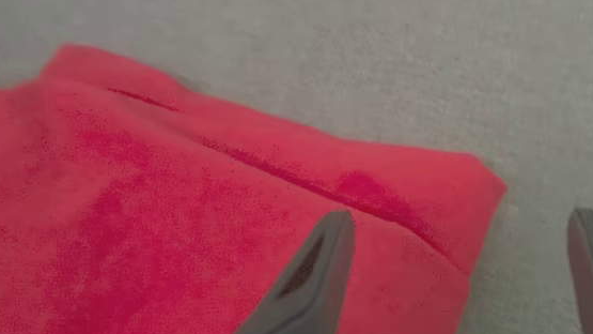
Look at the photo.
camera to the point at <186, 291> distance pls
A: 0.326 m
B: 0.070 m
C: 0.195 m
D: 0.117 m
C
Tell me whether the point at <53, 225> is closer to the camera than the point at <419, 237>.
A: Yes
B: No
B
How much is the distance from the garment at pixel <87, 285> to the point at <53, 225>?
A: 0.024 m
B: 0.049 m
A
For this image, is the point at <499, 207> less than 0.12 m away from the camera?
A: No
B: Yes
A
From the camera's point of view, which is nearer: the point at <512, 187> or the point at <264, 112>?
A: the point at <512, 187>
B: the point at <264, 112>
A
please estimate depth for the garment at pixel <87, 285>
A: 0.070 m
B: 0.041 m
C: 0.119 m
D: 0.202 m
D
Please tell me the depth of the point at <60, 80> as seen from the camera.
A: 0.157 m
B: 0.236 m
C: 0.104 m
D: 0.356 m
B
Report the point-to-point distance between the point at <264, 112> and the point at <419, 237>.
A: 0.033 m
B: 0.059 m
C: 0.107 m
C
